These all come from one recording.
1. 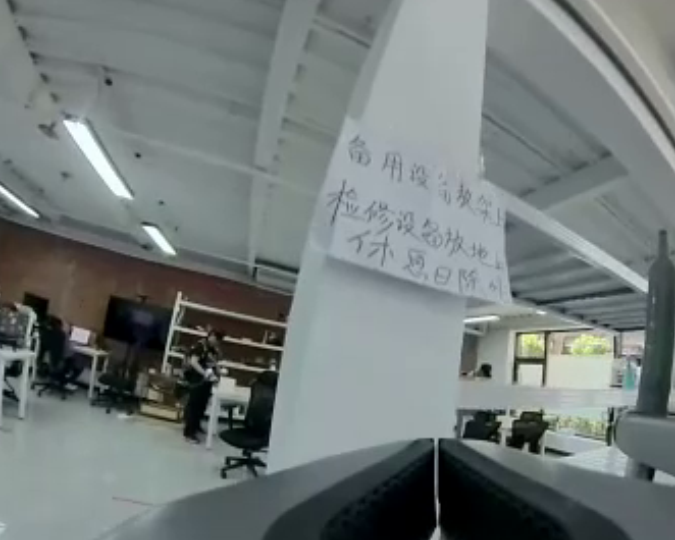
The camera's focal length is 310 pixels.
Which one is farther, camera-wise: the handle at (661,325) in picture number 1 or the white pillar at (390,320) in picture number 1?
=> The white pillar.
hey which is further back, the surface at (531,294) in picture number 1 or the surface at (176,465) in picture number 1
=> The surface at (176,465) in picture number 1.
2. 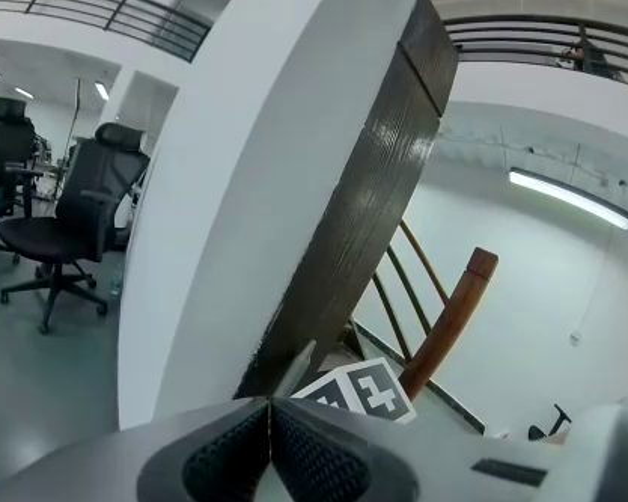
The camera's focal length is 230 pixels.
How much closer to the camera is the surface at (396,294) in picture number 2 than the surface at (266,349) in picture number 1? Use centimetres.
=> 223.8 cm.
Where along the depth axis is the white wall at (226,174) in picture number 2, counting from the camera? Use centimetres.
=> 16.7 cm.
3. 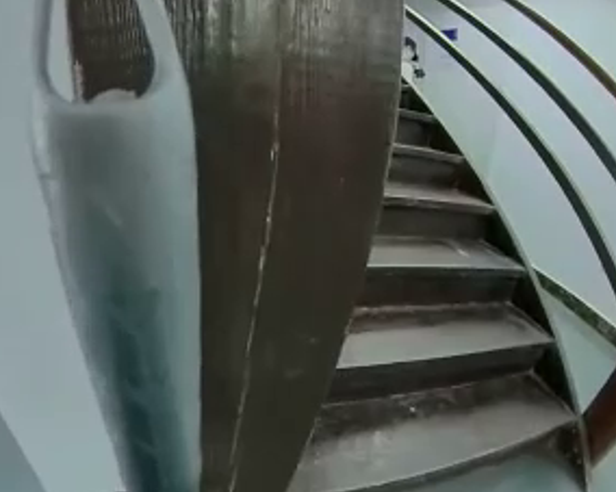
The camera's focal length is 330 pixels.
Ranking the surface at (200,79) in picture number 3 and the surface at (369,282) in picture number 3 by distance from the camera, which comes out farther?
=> The surface at (369,282) in picture number 3.
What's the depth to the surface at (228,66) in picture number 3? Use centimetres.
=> 12.3 cm.
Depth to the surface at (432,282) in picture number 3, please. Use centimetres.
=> 114.4 cm.
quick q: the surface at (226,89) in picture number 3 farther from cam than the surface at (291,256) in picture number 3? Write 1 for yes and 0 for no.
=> 0
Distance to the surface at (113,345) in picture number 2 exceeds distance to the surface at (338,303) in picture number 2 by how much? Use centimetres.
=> 50.8 cm.
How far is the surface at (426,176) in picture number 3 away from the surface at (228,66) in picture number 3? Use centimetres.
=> 160.8 cm.
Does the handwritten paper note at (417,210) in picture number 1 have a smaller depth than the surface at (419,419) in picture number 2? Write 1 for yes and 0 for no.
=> 1
